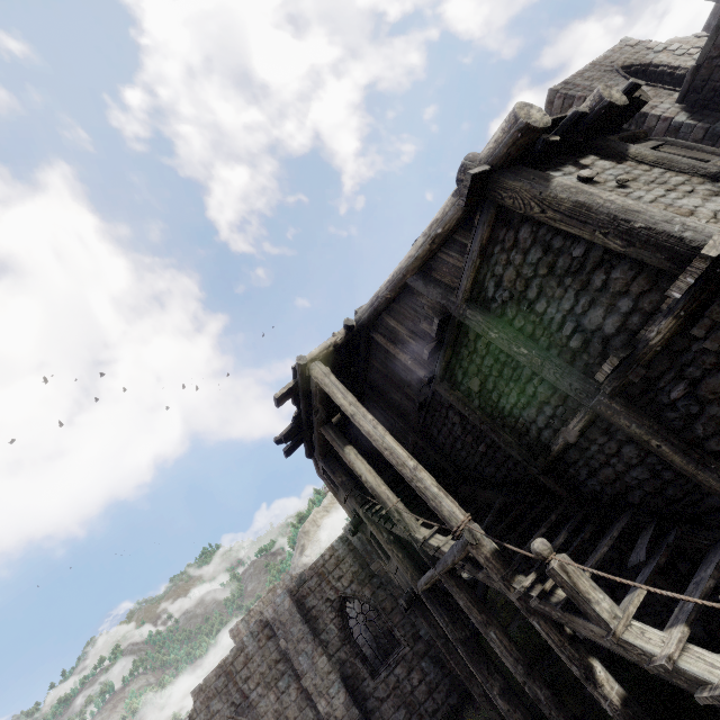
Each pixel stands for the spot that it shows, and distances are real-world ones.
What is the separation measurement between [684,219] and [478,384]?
4412 mm

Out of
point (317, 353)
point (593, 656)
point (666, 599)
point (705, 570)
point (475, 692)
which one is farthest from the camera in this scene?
point (475, 692)

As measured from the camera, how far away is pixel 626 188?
512cm

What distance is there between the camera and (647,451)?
5395 mm

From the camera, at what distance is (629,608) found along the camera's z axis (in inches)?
182

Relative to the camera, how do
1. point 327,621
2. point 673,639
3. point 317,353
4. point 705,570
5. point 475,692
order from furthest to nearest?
1. point 327,621
2. point 475,692
3. point 317,353
4. point 705,570
5. point 673,639

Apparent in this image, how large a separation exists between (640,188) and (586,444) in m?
4.06

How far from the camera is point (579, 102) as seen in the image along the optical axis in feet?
49.3

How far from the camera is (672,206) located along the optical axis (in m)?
4.60

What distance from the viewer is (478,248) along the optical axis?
6.13 m

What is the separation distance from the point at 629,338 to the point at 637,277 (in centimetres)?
85

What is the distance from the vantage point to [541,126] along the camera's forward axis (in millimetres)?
4691

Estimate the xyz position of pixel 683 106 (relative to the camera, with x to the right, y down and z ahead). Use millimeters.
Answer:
(12136, -9519, 13508)

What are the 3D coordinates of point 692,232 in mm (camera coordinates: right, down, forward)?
(3567, -1370, 3863)

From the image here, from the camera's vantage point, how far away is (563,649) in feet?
18.3

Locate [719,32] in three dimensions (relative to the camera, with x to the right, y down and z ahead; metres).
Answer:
(11.82, -10.78, 11.84)

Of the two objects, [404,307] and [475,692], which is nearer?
[404,307]

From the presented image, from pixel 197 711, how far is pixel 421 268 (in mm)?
20809

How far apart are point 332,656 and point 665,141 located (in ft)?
65.7

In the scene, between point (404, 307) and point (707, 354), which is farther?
point (404, 307)

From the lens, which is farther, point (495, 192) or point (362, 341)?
point (362, 341)

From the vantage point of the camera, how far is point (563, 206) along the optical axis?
15.5ft

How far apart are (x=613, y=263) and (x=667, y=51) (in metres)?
19.6
